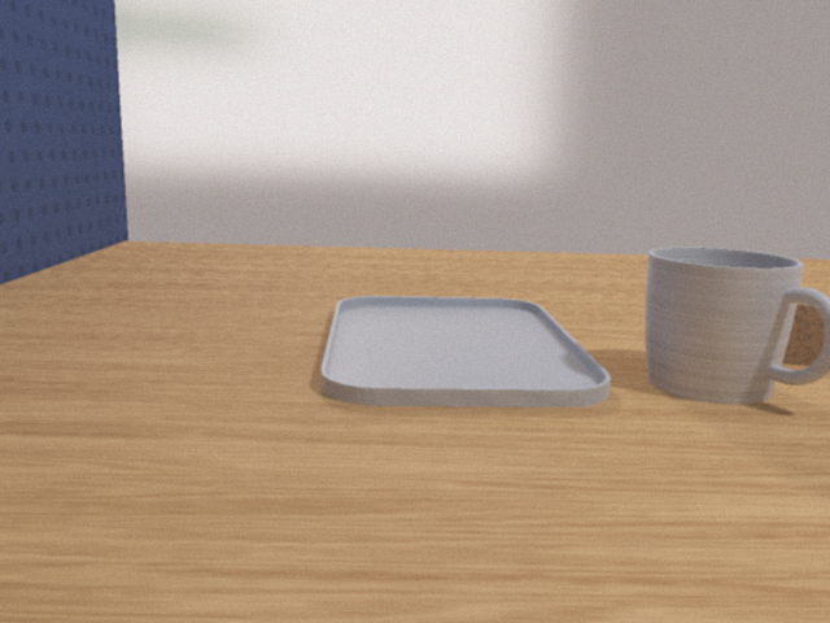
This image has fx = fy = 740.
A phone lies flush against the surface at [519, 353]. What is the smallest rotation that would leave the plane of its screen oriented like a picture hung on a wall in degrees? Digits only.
90
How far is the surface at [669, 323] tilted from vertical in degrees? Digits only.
5
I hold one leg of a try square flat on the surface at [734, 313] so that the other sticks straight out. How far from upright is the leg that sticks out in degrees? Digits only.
87
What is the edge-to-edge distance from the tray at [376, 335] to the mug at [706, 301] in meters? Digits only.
0.033
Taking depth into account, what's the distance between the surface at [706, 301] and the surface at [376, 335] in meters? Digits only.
0.267
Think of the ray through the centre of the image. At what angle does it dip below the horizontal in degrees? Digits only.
13
